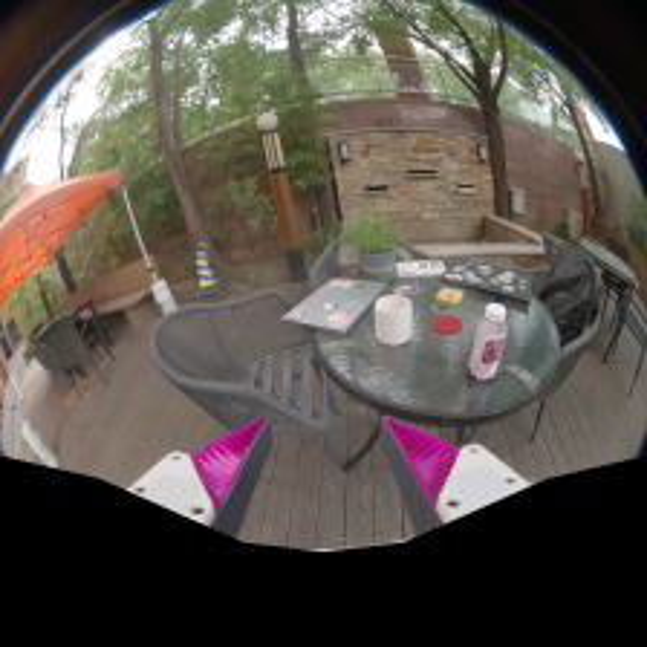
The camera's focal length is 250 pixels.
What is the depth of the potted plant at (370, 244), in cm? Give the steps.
True size: about 17.1 cm
Edges: (350, 244), (397, 244)
Size in the image = 397 - 350 = 47 px
Distance = focal length * true size / size in the image = 250 * 17.1 / 47 = 91.0 cm
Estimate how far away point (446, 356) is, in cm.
53.1
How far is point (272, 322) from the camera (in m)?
1.149
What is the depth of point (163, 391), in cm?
167.1
